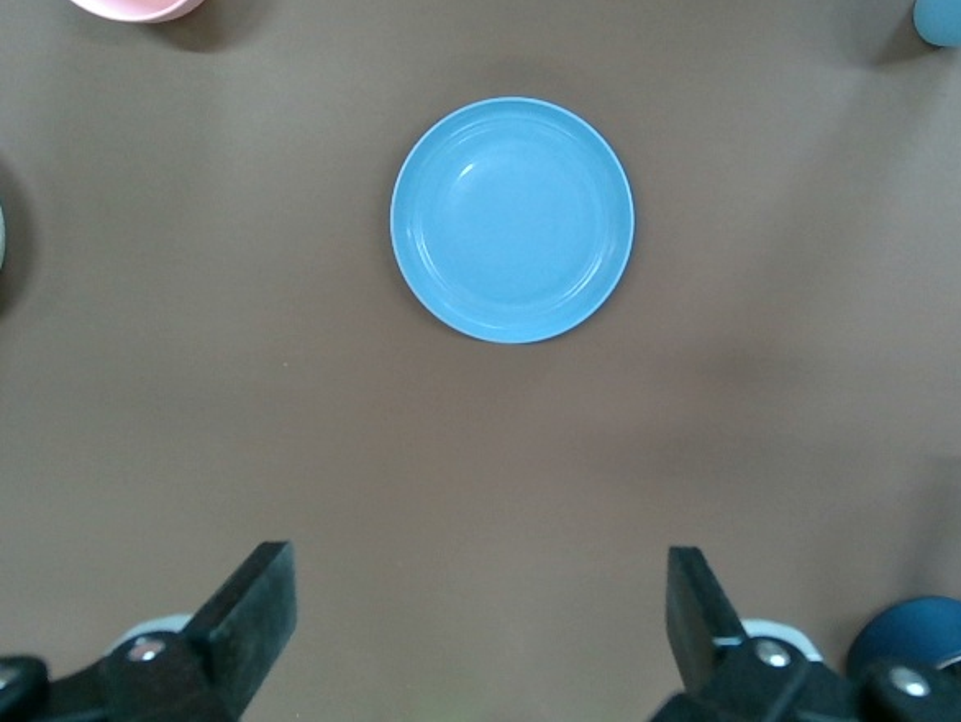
| jaw alignment to the blue plate seen at (x=512, y=212) | right 1 mm; up 115 mm |
| the blue plate seen at (x=512, y=212) distance along gripper axis | 386 mm |
